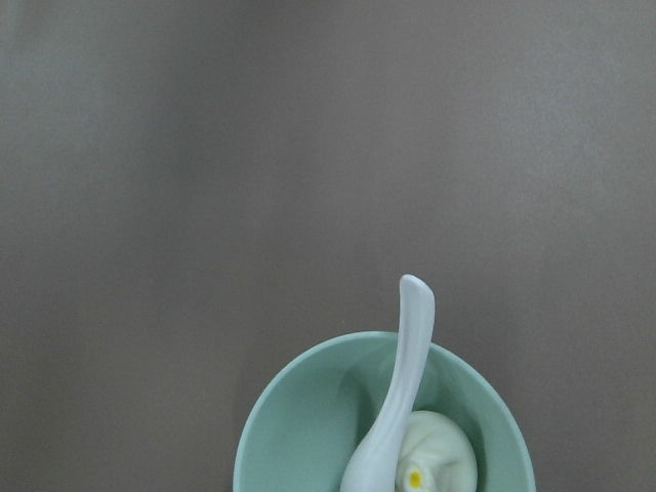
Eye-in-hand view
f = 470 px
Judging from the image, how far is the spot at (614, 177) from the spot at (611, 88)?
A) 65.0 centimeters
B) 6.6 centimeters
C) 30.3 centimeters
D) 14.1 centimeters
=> B
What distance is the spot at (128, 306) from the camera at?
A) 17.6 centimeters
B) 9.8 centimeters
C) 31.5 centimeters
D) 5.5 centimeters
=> C
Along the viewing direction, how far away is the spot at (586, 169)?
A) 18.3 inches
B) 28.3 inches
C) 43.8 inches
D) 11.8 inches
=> D
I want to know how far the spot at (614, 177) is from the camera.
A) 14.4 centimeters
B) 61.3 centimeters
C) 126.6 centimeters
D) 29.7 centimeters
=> D
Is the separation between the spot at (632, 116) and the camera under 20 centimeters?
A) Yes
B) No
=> B
